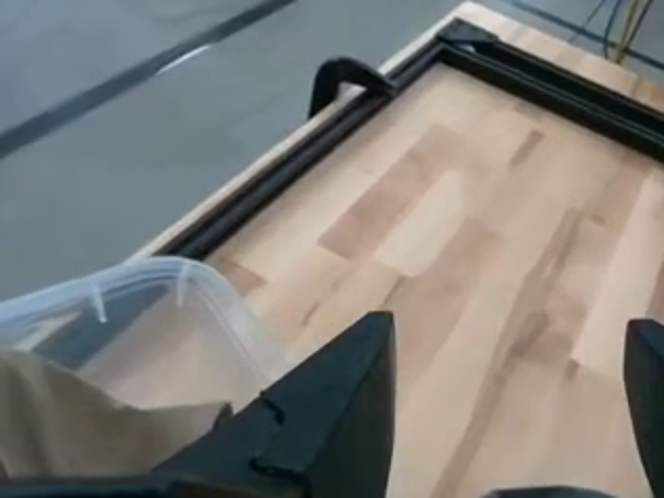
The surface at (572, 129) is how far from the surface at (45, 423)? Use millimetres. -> 635 millimetres.
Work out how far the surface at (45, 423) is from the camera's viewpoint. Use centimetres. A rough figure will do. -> 29 centimetres.
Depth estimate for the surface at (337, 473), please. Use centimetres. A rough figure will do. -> 7 centimetres.
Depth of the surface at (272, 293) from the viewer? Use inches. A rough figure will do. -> 21 inches.
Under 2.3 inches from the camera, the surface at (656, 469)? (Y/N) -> N.
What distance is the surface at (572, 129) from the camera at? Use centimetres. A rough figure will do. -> 75 centimetres.
